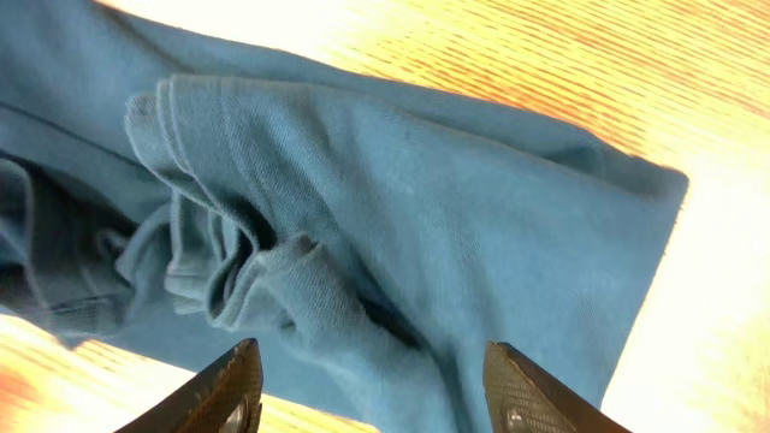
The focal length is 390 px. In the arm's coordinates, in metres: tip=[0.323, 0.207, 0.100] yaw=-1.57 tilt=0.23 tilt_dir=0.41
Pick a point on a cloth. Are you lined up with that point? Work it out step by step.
Cloth: pixel (378, 223)
Where the gripper would land: (398, 257)
Error right in the picture ≈ -0.009 m
Error up in the picture ≈ 0.015 m
Picture right, in the arm's axes = (cos(yaw), sin(yaw)) = (cos(-1.57), sin(-1.57)) = (0.001, -1.000)
Picture up, in the arm's axes = (-sin(yaw), cos(yaw)) = (1.000, 0.001)
Move = error right × picture right + error up × picture up = -0.009 × (0.001, -1.000) + 0.015 × (1.000, 0.001) = (0.015, 0.009) m
Goal = tip + move = (0.323, 0.207) + (0.015, 0.009) = (0.338, 0.216) m
Distance to move = √(0.015² + 0.009²) = 0.017 m
Lined up (within 0.02 m)? 0.017 < 0.02, so yes
